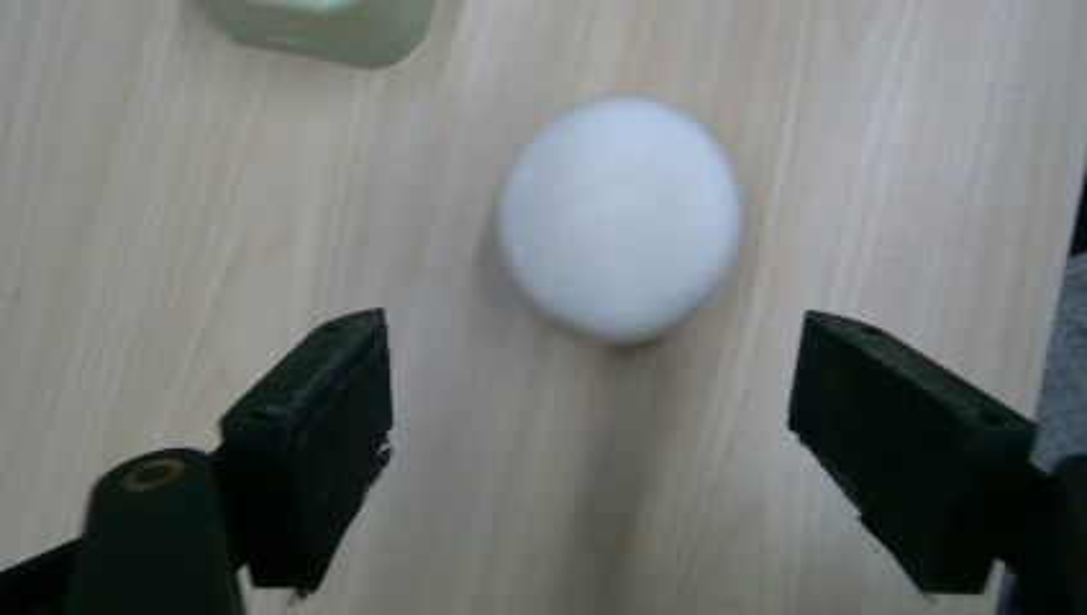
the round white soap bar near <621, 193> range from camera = 14.1 centimetres
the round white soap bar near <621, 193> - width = 6.3 centimetres
